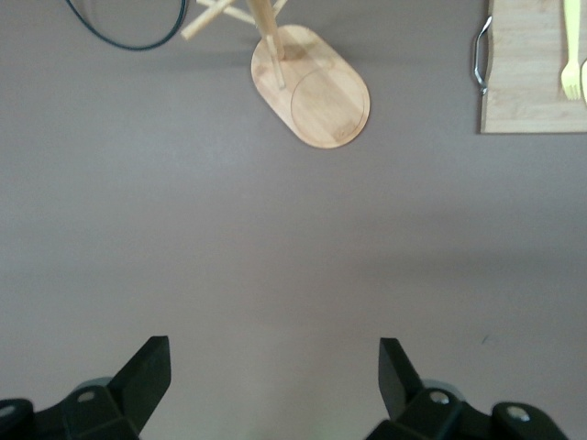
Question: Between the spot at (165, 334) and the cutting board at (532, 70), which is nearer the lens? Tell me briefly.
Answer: The cutting board at (532, 70) is the nearer one.

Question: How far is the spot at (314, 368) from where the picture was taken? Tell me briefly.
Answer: Around 0.657 m.

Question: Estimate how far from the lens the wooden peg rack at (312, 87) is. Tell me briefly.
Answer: Around 0.579 m.

